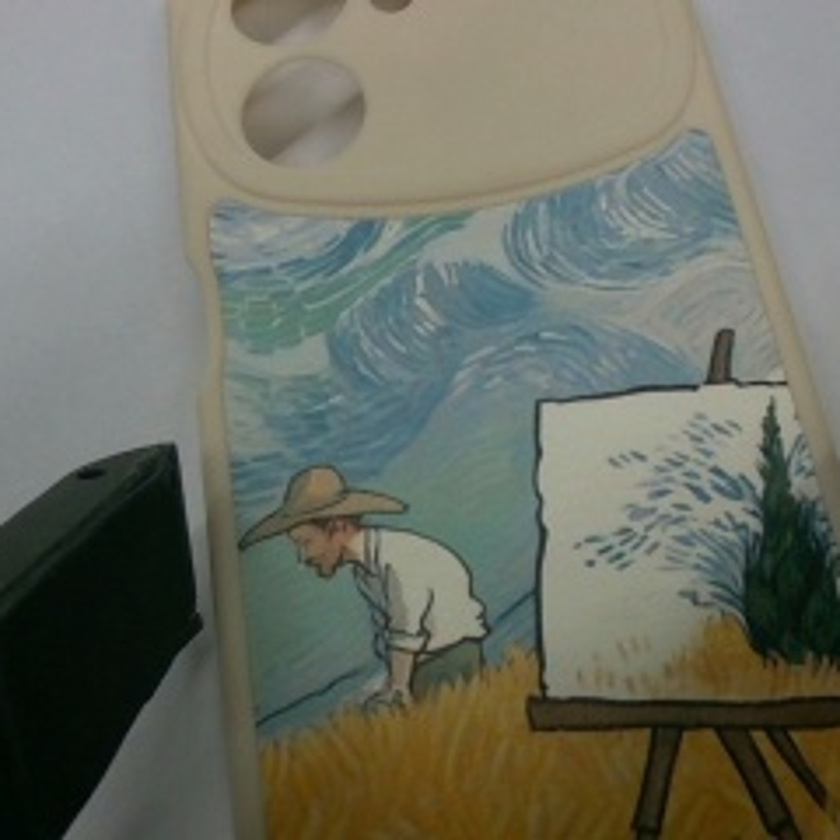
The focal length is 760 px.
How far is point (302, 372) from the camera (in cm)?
10.0
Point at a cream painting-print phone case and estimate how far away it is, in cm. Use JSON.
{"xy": [502, 435], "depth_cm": 9.7}
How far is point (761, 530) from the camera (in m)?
0.094
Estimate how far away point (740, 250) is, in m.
0.106
